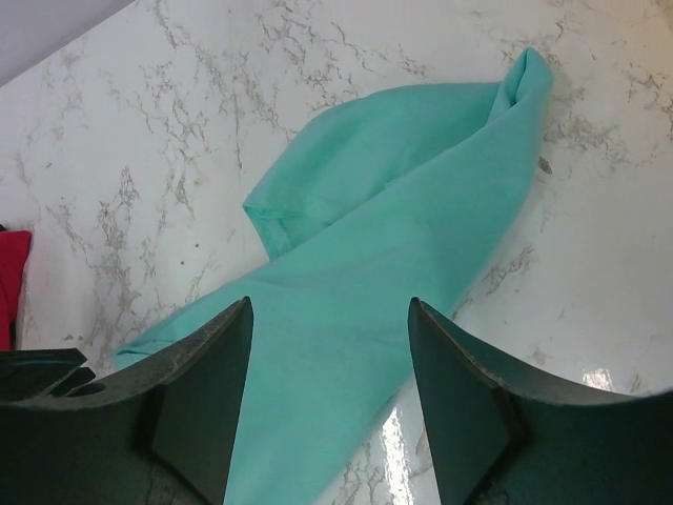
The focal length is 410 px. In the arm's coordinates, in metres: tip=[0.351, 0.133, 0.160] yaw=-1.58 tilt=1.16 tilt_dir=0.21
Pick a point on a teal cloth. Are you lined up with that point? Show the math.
Teal cloth: at (391, 200)
Going straight down, the gripper lands at: (427, 330)
Offset right in the image ~ -0.009 m
Offset up in the image ~ 0.080 m
Image right, in the arm's axes = (cos(yaw), sin(yaw)) = (cos(-1.58), sin(-1.58)) = (-0.009, -1.000)
Image up, in the arm's axes = (-sin(yaw), cos(yaw)) = (1.000, -0.009)
Move = offset right * image right + offset up * image up = -0.009 * (-0.009, -1.000) + 0.080 * (1.000, -0.009) = (0.080, 0.008) m
New position = tip + move = (0.351, 0.133) + (0.080, 0.008) = (0.431, 0.141) m
Distance to move = sqrt(0.080**2 + 0.008**2) = 0.080 m
Lined up (within 0.02 m)? 0.080 >= 0.02, so no
